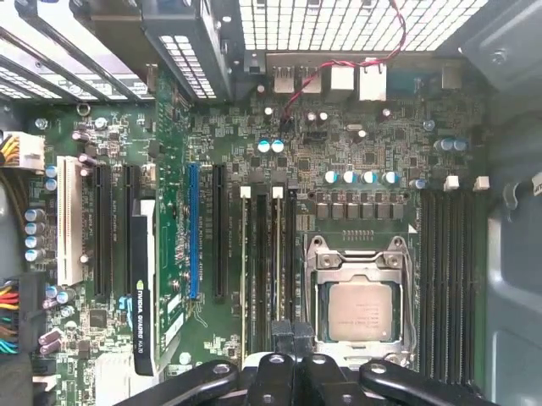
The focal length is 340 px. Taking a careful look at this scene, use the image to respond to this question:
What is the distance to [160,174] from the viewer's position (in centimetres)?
16.5

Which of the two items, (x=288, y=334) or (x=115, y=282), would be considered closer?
(x=288, y=334)

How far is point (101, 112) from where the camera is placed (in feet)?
0.766

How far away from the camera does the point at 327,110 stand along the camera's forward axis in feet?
0.765

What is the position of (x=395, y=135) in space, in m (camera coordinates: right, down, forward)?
(0.088, -0.050, 0.233)

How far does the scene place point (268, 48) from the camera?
0.631 feet

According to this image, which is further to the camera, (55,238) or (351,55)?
(55,238)

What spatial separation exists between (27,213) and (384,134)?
25.0 cm

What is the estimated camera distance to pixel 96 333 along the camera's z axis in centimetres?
23.5

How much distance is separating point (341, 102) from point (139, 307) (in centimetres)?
17.9

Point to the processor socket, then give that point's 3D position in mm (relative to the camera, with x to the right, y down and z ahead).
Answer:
(363, 309), at (64, 69, 228)

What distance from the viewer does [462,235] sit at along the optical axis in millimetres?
233

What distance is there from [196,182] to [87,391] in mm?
167

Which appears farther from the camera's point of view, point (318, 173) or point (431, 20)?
point (318, 173)

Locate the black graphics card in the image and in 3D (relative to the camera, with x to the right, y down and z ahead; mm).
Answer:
(145, 287), at (-61, 39, 165)

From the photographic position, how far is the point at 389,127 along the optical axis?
0.234m

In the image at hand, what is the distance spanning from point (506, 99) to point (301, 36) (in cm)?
14.0

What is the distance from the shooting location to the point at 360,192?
0.234 m

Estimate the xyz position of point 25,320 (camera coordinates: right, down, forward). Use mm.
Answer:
(-157, 73, 213)
